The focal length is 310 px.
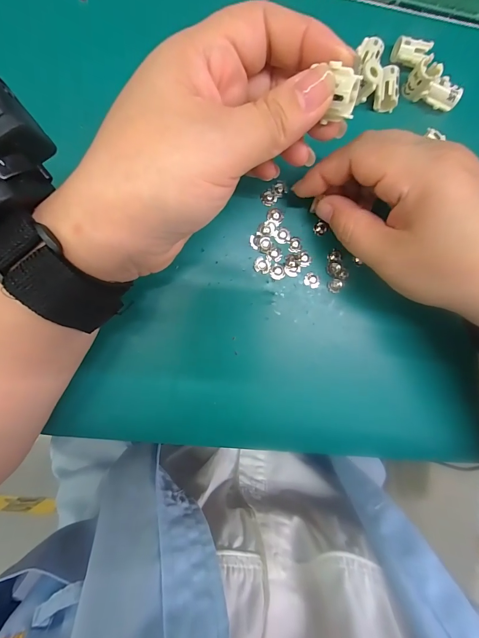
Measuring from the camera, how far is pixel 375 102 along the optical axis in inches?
8.06

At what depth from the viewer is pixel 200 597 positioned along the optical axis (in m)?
0.152

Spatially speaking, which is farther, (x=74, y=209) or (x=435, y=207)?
(x=435, y=207)

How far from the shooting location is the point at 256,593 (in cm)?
16.3

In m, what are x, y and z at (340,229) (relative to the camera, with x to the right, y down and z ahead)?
(0.058, -0.051, 0.179)

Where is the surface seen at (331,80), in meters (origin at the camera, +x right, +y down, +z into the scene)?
(0.035, -0.090, 0.118)

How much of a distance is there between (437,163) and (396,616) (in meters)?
0.221

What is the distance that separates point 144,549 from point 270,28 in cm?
25.0

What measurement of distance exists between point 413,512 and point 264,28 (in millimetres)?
1060

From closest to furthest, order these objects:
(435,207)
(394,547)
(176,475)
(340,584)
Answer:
1. (435,207)
2. (340,584)
3. (394,547)
4. (176,475)

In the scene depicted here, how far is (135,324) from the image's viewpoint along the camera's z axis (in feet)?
0.667

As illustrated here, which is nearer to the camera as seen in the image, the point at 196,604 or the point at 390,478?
the point at 196,604

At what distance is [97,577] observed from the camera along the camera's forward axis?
155 mm

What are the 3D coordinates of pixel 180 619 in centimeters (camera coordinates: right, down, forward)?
(-2.7, 13.8, 14.4)

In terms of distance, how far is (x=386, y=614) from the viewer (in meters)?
0.160

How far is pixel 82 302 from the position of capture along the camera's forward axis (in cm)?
13.4

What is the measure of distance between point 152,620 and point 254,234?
0.207 metres

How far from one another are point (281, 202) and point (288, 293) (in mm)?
60

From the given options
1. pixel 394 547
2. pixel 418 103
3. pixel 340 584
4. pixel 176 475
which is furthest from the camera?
pixel 176 475

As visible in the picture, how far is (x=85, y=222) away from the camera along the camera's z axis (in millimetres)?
116

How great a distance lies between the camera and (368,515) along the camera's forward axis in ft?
0.704

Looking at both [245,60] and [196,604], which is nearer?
[245,60]

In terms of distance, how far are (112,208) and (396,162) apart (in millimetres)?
126
